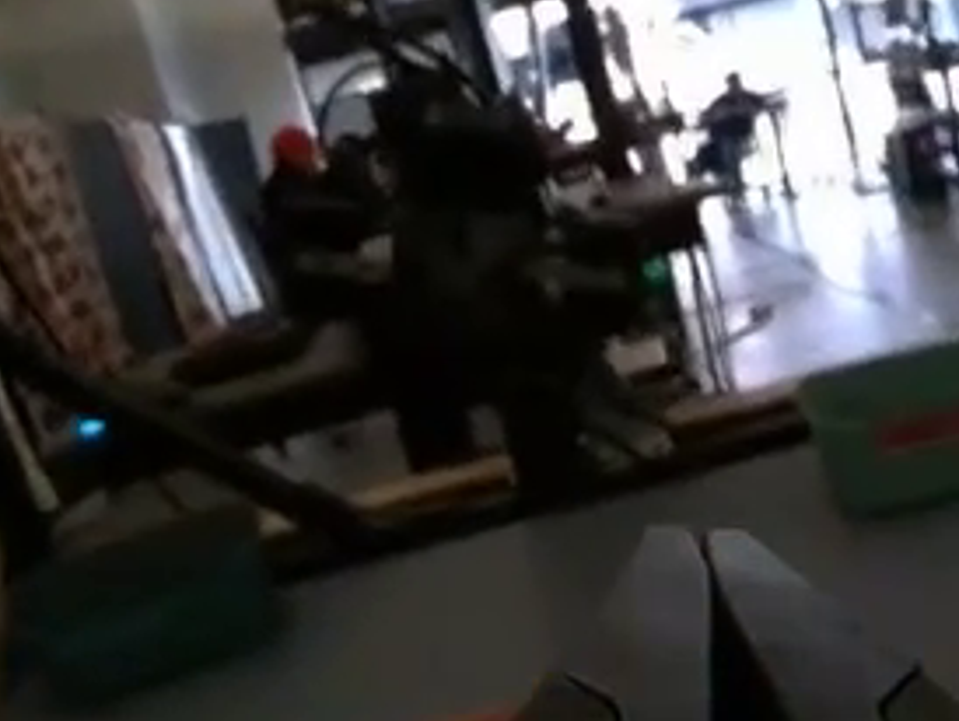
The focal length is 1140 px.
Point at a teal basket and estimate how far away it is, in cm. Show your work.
Location: (110, 638)
Endpoints: (10, 655), (263, 571)
Size in pixels = sqrt((263 - 10)^2 + (655 - 571)^2) = 267 px
Real size: about 15.3 cm
Distance from the camera = focal length * real size / size in pixels = 1140 * 15.3 / 267 = 65.3 cm
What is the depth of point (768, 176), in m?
5.107
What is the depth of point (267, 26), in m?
4.856
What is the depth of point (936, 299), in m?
4.079
